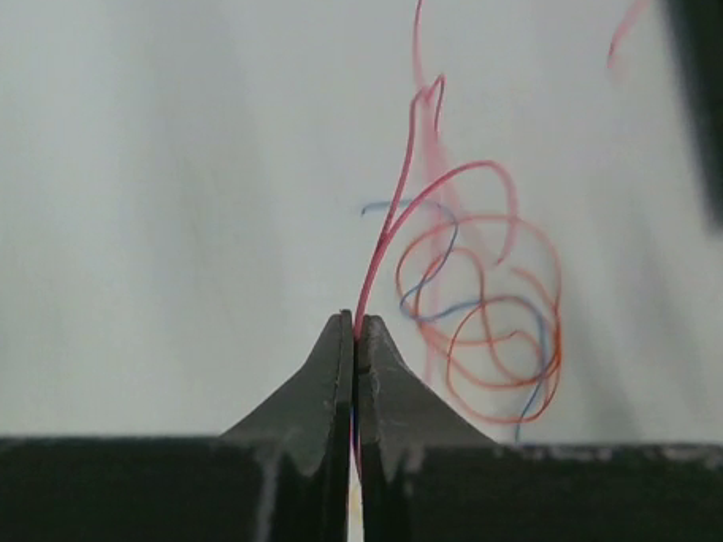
**Question:** I'd like the distance from the camera to the surface at 252,135. Report lengths in centimeters. Don't use digits.
**Answer:** Forty-nine centimetres.

**Question:** Distance of the surface at 630,520 from the lens? Report lengths in centimeters. Don't use digits.
**Answer:** Three centimetres.

**Question:** Could you estimate how far the surface at 30,309 is from the camera? Report lengths in centimeters. Don't use digits.
**Answer:** Forty-five centimetres.

**Question:** the surface at 222,284 further than 20 centimetres from cam
(yes/no)
**Answer:** Yes.

**Question:** How much distance separates the camera from the surface at 68,83? Report lengths in centimeters. Don't use digits.
**Answer:** Forty-seven centimetres.

